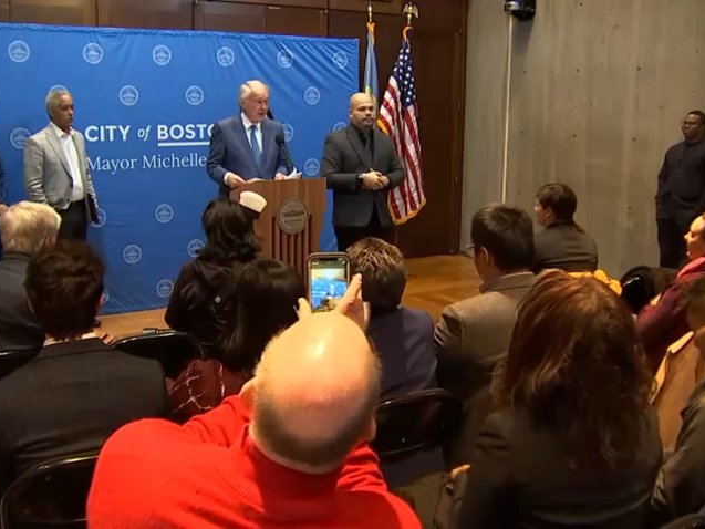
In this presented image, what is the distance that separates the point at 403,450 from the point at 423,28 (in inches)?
252

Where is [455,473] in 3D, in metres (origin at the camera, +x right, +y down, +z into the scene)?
(0.25, 0.51, 1.98)

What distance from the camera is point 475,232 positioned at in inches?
113

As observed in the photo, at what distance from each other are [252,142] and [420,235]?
3582 millimetres

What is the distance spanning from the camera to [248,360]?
2.13 meters

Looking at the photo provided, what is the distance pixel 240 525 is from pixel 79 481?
819mm

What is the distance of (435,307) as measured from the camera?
6.33 m

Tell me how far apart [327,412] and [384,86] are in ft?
22.8

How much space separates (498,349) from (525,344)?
827 millimetres

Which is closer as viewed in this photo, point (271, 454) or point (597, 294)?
point (271, 454)

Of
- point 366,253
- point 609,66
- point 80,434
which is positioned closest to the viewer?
point 80,434

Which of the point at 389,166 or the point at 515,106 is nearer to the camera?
the point at 389,166

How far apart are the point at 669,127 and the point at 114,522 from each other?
6449 mm

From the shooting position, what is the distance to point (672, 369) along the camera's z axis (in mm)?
2614

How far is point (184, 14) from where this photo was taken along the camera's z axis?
6.40m

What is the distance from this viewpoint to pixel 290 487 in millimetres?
1067

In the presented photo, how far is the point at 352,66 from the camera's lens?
7118mm

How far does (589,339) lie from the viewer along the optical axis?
1.58 metres

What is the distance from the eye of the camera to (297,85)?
672 centimetres

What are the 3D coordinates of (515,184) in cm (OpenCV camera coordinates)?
(162, -80, 815)

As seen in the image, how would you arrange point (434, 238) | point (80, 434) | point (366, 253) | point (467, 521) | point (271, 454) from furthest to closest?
point (434, 238), point (366, 253), point (80, 434), point (467, 521), point (271, 454)

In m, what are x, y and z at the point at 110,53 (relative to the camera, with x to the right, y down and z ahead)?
(-1.73, -1.50, 5.69)

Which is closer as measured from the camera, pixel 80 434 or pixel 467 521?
pixel 467 521
